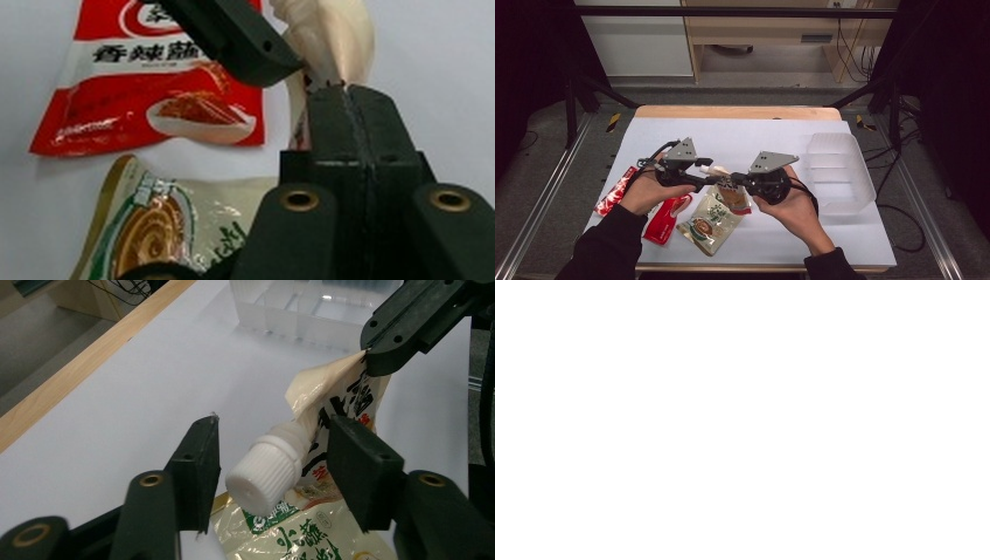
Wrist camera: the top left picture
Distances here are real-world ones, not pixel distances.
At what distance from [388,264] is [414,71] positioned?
31.2 centimetres

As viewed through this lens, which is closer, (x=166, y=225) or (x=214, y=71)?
(x=166, y=225)

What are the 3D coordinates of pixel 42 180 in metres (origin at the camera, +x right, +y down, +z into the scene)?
(-0.129, 0.024, 0.318)

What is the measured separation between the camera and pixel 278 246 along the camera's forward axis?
0.204ft

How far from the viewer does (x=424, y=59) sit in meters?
0.37

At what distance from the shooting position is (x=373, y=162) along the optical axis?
78 millimetres

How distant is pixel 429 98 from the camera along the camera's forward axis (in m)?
0.34

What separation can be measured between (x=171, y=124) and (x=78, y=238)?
89mm

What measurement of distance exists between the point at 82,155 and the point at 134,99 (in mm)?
50

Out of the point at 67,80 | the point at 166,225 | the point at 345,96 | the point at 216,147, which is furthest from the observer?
the point at 67,80

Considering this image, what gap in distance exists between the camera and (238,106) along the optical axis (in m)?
0.32

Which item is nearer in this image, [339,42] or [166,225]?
[339,42]

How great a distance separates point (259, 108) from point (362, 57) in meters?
0.20

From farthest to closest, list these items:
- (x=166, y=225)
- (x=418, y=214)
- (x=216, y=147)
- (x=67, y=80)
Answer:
(x=67, y=80), (x=216, y=147), (x=166, y=225), (x=418, y=214)

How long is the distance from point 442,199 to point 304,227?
23mm

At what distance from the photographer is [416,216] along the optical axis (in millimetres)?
68

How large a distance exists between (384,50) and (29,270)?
293mm

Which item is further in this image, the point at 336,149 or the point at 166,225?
the point at 166,225

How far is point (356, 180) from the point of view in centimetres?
7.8

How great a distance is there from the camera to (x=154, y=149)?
328mm

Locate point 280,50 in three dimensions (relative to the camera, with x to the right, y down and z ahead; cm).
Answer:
(0.9, -2.4, 12.4)

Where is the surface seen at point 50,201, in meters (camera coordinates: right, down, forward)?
(-0.119, 0.037, 0.308)

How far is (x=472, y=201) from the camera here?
6.8 cm
